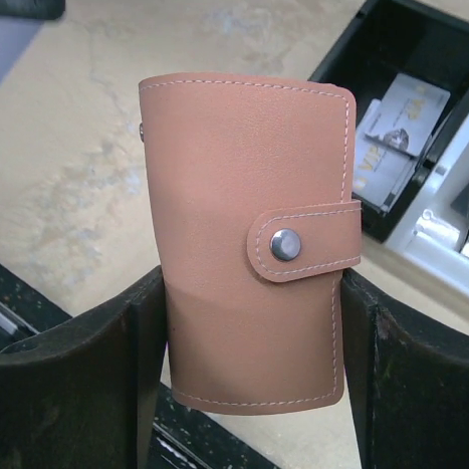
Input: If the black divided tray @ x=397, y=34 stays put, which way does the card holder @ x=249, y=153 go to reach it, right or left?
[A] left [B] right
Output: [B]
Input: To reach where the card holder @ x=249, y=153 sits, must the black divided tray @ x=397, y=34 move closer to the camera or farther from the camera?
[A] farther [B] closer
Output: [B]
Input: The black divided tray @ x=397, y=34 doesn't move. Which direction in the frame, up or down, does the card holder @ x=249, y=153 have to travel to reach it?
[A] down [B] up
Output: [B]
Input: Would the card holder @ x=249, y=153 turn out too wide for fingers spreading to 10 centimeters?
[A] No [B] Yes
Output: [A]
